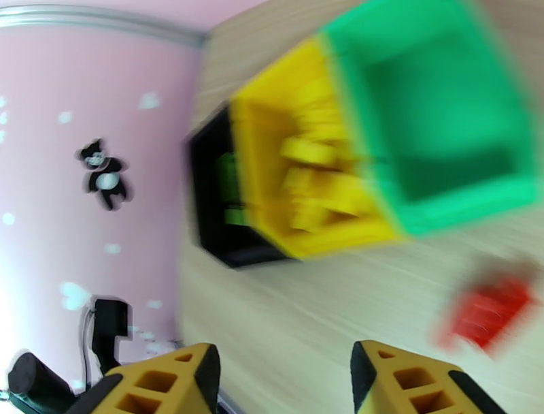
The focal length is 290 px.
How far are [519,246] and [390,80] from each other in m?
0.189

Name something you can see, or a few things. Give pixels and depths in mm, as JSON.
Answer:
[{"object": "green bin", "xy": [441, 102], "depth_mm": 203}, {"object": "yellow bin", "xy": [258, 135], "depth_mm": 285}]

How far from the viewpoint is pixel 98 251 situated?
1.599 ft

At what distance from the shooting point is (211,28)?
0.477 meters

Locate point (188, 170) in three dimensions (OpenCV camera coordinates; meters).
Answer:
(-0.121, -0.057, 0.358)

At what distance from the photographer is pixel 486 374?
171 millimetres

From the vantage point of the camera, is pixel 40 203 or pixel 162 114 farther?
pixel 162 114

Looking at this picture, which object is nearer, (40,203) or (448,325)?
(448,325)

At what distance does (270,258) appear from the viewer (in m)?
0.313

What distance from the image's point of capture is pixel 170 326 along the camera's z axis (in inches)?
25.28

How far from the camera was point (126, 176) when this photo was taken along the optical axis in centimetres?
49.9

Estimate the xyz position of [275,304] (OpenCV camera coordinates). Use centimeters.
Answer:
(-0.8, 11.7, 36.4)

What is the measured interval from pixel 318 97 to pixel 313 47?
0.057 meters

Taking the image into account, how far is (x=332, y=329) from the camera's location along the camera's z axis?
0.298 meters

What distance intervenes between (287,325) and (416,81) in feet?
1.036

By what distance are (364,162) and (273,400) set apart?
0.384 meters

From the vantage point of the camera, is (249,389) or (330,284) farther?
(249,389)

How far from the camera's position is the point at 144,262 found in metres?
0.566
